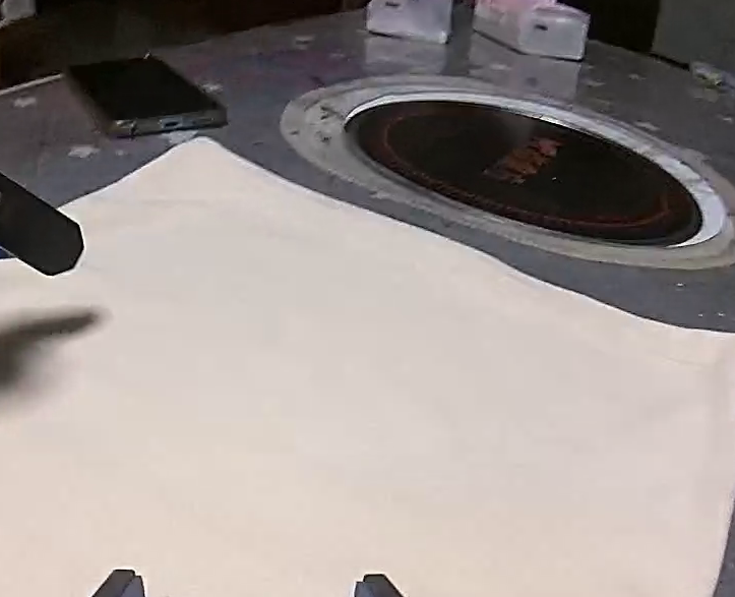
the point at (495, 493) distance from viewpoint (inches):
8.0
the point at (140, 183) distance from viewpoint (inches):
13.4
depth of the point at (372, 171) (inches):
16.7
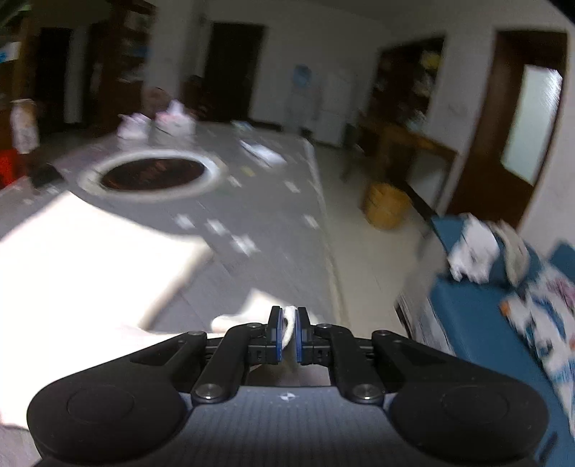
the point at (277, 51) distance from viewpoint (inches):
148.1
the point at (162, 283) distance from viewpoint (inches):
9.4
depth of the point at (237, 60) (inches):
151.9
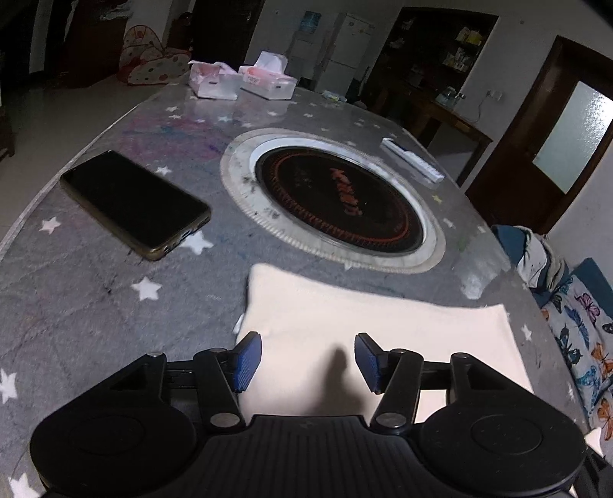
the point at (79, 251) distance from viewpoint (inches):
6.5
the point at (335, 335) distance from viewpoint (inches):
7.5
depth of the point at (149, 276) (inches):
7.0
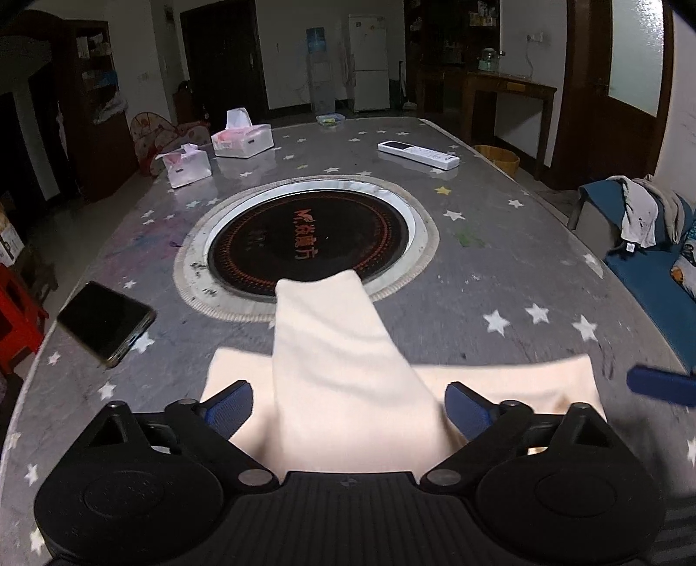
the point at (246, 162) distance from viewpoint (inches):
23.1
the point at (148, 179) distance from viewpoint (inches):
105.7
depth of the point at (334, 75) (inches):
143.0
